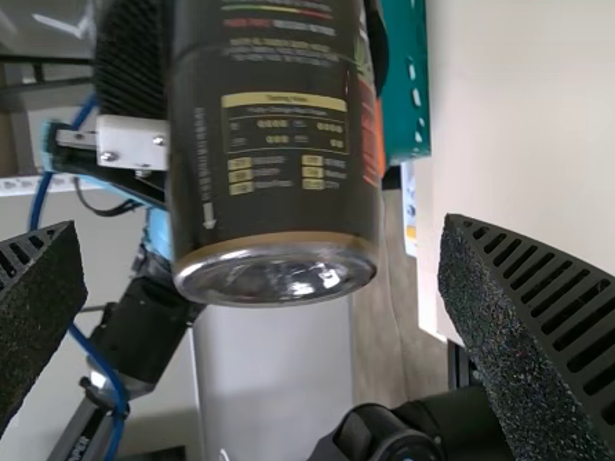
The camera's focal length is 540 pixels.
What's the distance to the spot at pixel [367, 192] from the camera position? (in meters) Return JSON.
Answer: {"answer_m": 0.16}
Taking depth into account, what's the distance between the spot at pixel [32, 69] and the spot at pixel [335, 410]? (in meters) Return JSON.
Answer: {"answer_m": 2.15}
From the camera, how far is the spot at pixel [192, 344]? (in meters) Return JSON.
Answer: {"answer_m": 2.62}
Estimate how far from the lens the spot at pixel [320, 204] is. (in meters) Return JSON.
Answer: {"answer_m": 0.14}
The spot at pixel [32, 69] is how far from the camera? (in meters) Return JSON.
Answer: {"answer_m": 1.43}
